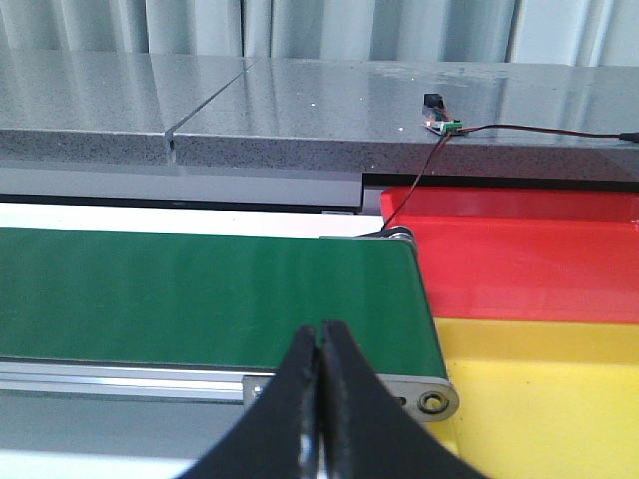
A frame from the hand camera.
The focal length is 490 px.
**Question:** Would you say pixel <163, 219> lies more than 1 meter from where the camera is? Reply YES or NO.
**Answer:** NO

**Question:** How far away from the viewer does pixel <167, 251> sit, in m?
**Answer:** Around 0.372 meters.

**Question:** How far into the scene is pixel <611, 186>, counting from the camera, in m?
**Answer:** 0.575 meters from the camera.

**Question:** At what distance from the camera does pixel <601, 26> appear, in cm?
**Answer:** Pixel <601, 26> sits about 103.8 centimeters away.

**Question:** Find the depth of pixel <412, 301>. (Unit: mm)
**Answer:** Depth: 321 millimeters.

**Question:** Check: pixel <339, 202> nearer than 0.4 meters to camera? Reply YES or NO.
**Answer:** NO

